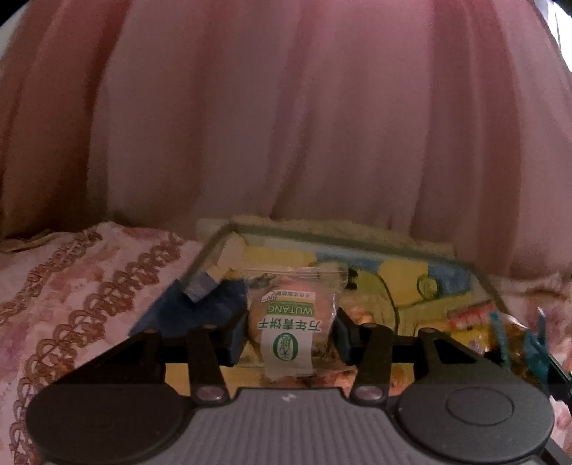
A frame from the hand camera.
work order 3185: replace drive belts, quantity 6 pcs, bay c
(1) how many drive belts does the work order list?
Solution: it lists 6 pcs.
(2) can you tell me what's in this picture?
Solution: a black gripper is holding a clear packet with an orange and white label over a box or tray of assorted items, on a pink patterned cloth with a pinkish curtain behind.
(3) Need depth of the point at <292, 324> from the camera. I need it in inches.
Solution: 5.0in.
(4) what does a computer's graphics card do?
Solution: it handles drawing the images and video that show up on the screen.
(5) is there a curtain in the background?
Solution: yes, a pinkish curtain hangs across the back.
